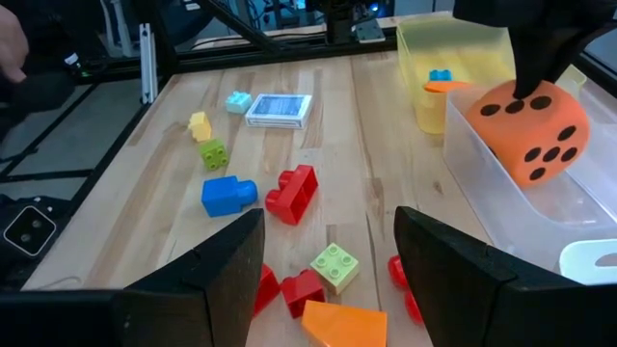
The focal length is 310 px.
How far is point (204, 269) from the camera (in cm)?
6.5
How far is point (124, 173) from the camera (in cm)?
44.3
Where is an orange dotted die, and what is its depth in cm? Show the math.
Position in the image: (532, 129)
Opposite edges: (502, 85), (566, 167)
Apparent size = sqrt((566 - 502)^2 + (167 - 85)^2) = 104 px
Real size: about 10.2 cm
Depth = focal length * real size / apparent size = 310 * 10.2 / 104 = 30.4 cm
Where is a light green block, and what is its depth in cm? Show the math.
Position in the image: (335, 264)
Opposite edges: (321, 253), (349, 281)
Apparent size = sqrt((349 - 321)^2 + (281 - 253)^2) = 40 px
Real size: about 3.5 cm
Depth = focal length * real size / apparent size = 310 * 3.5 / 40 = 27.1 cm
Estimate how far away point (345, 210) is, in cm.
34.7
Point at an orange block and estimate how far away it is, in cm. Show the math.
Position in the image: (339, 326)
Opposite edges: (301, 321), (385, 333)
Apparent size = sqrt((385 - 301)^2 + (333 - 321)^2) = 85 px
Real size: about 6.2 cm
Depth = focal length * real size / apparent size = 310 * 6.2 / 85 = 22.6 cm
